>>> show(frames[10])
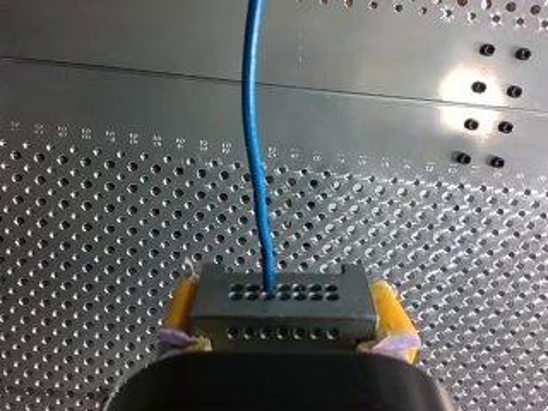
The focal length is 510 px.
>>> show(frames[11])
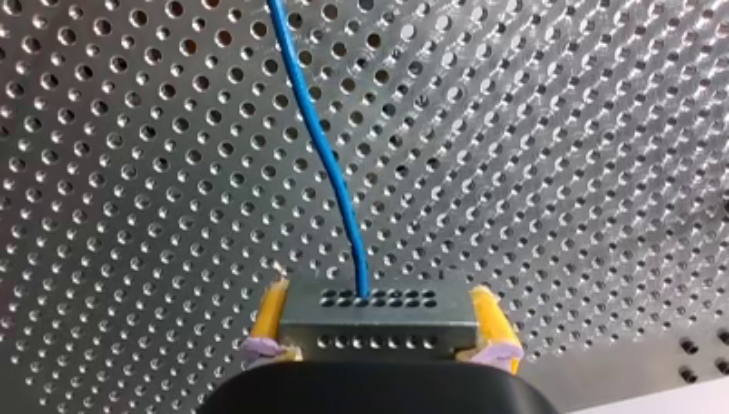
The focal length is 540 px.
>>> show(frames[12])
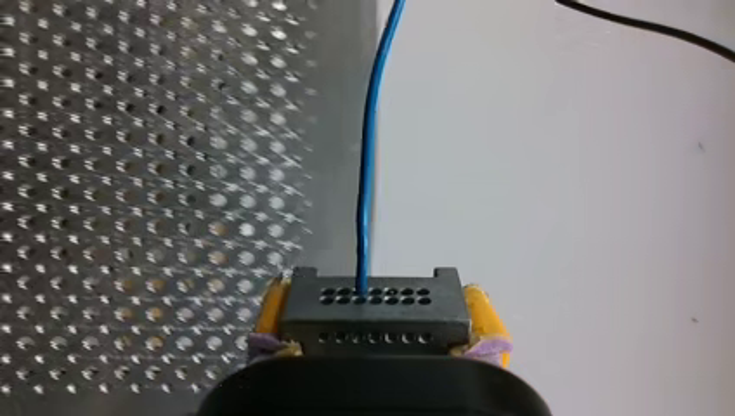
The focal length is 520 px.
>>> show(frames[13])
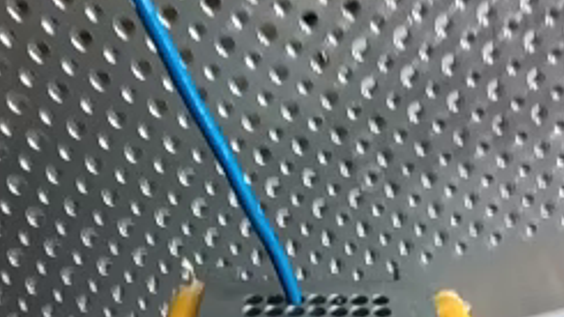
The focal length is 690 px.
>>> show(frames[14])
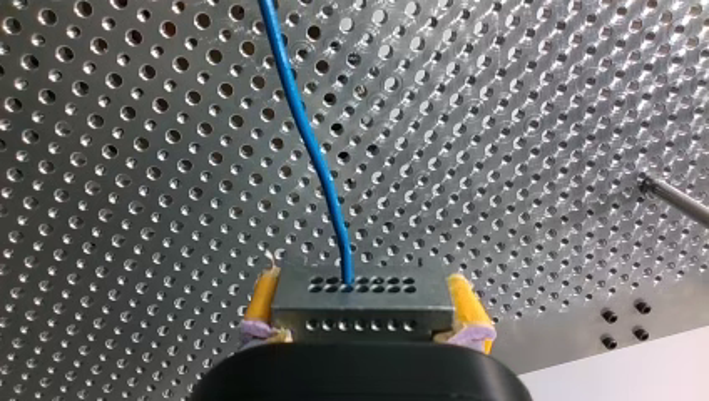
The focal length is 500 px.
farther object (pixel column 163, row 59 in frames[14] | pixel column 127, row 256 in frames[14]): Pixel column 127, row 256 in frames[14]
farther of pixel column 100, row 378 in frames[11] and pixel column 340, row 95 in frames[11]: Pixel column 100, row 378 in frames[11]
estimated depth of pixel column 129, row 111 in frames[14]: 30 cm
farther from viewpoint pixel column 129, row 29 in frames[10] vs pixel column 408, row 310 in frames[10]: Pixel column 408, row 310 in frames[10]
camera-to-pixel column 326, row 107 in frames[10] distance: 44 cm
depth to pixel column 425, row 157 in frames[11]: 33 cm
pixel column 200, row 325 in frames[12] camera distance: 37 cm
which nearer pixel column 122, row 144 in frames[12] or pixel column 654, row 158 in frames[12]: Pixel column 122, row 144 in frames[12]
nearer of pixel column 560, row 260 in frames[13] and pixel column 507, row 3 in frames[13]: Pixel column 507, row 3 in frames[13]
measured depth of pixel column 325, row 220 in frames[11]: 35 cm
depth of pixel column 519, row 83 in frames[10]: 44 cm
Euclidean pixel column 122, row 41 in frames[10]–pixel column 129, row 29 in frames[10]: 1 cm
